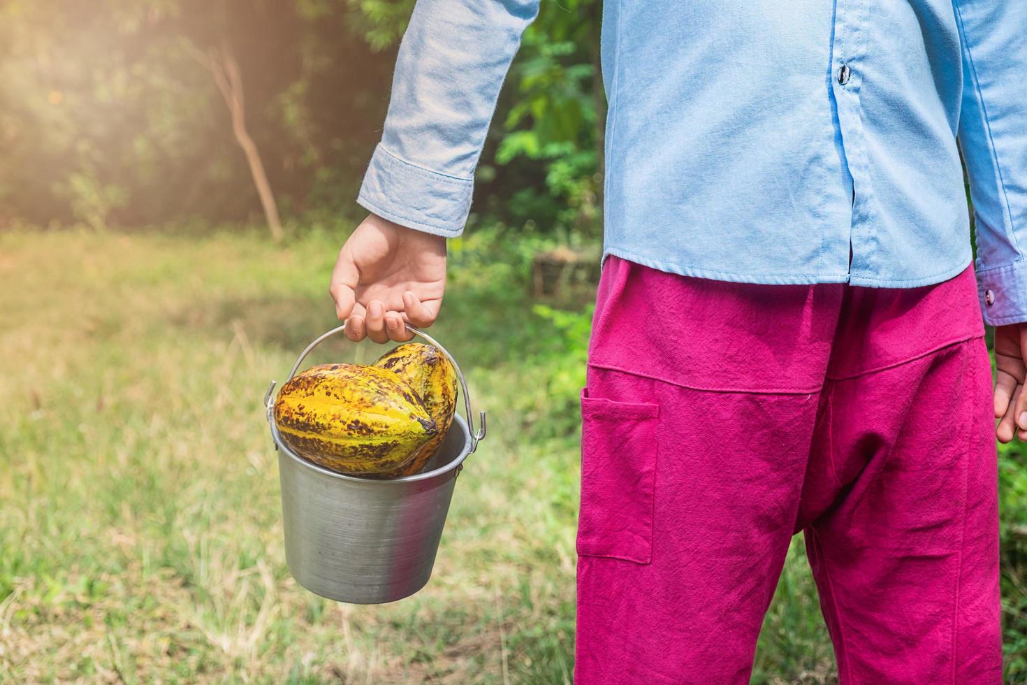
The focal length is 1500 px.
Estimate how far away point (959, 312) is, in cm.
131.3
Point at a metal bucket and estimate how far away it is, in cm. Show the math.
Pixel: (369, 514)
Edges: (303, 586), (467, 396)
Size in the image = sqrt((467 - 303)**2 + (586 - 396)**2) = 251 px
True size ~ 24.3 cm
Distance = focal length * true size / size in the image = 1500 * 24.3 / 251 = 145.2 cm
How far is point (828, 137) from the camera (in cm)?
123.3
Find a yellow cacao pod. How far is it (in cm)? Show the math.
Pixel: (352, 419)
Edges: (274, 405), (436, 433)
Size in the image = sqrt((436 - 274)**2 + (433 - 405)**2) = 164 px
True size ~ 15.1 cm
Distance = focal length * true size / size in the image = 1500 * 15.1 / 164 = 138.1 cm
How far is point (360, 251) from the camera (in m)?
1.389
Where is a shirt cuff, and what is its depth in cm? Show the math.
Pixel: (415, 195)
Edges: (364, 175), (467, 214)
Size in the image = sqrt((467 - 364)**2 + (214 - 175)**2) = 110 px
True size ~ 10.0 cm
Distance = focal length * true size / size in the image = 1500 * 10.0 / 110 = 136.4 cm
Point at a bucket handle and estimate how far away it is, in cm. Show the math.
Pixel: (416, 332)
Edges: (293, 365), (484, 412)
Size in the image = sqrt((484 - 293)**2 + (412 - 365)**2) = 197 px
True size ~ 20.0 cm
Distance = focal length * true size / size in the image = 1500 * 20.0 / 197 = 152.3 cm
